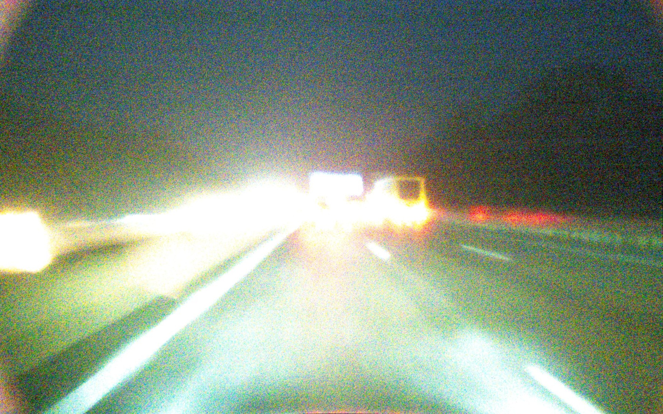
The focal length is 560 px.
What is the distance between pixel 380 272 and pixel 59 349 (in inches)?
314

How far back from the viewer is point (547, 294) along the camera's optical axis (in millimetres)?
9768

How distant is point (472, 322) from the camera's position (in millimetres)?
7354

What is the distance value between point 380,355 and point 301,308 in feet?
8.61

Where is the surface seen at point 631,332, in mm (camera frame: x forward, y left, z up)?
(6959, -3677, -1527)

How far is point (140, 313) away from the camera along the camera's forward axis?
7845 millimetres

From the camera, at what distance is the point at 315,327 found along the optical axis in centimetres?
699

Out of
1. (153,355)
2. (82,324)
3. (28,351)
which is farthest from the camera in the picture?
(82,324)

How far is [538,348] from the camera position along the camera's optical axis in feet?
20.3

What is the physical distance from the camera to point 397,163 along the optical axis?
157ft

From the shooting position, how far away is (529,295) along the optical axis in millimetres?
9891

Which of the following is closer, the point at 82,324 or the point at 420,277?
the point at 82,324

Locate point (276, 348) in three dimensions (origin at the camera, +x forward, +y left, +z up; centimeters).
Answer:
(599, 65, -149)

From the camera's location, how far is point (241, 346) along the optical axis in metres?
6.08

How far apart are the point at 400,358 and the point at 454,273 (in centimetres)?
751

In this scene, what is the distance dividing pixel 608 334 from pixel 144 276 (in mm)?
6810

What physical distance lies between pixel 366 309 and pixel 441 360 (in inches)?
104

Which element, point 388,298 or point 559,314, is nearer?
point 559,314

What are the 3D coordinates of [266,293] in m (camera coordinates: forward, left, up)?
(9.64, 1.21, -1.47)

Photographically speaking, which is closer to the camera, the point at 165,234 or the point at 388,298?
the point at 388,298

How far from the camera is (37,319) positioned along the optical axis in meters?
5.59

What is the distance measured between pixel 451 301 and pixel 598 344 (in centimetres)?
286

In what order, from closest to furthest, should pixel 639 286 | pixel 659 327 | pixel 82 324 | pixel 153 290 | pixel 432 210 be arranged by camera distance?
pixel 82 324
pixel 659 327
pixel 153 290
pixel 639 286
pixel 432 210
